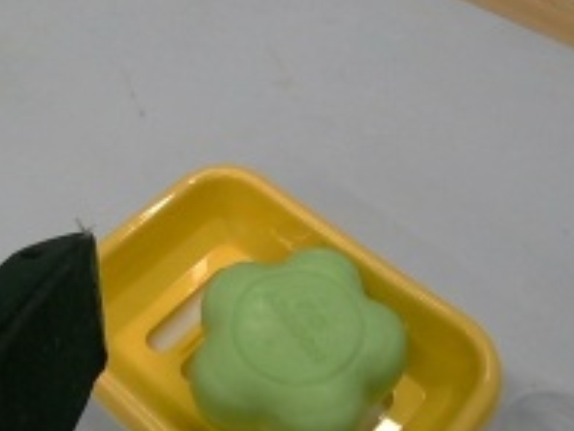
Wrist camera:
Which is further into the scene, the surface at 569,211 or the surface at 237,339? The surface at 569,211.
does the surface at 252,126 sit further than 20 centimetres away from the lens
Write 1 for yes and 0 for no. 1
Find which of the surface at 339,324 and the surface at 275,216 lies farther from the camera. The surface at 275,216.
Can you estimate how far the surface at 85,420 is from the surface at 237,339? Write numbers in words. Seven centimetres.
